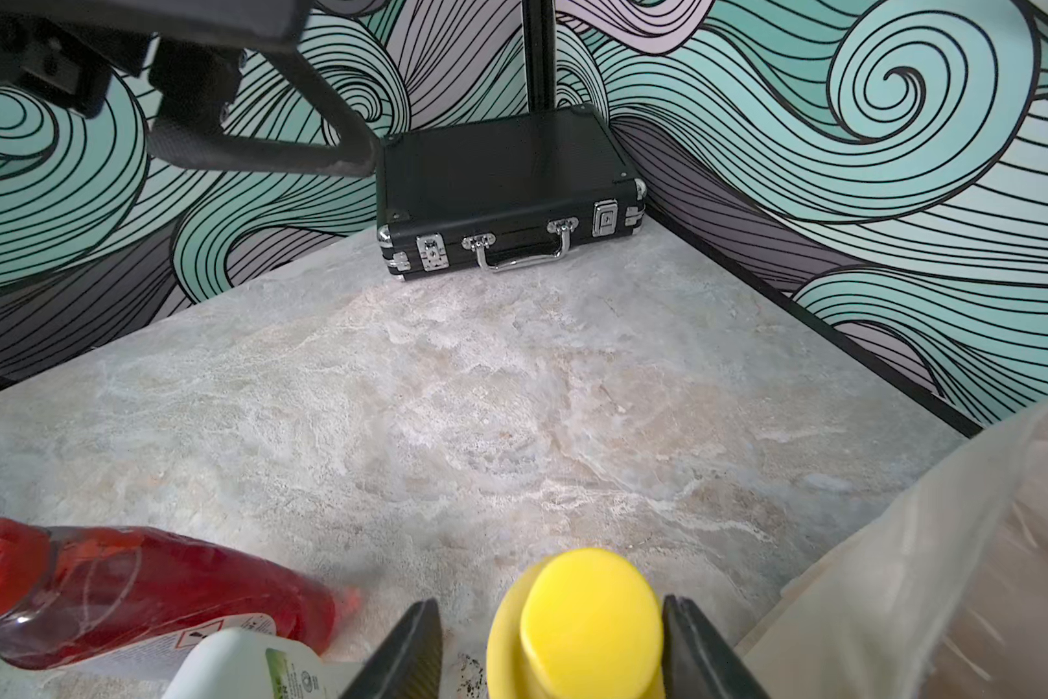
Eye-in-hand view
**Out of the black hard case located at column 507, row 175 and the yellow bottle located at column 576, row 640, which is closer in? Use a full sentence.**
The black hard case located at column 507, row 175 and the yellow bottle located at column 576, row 640 differ in depth, and the closer of them is the yellow bottle.

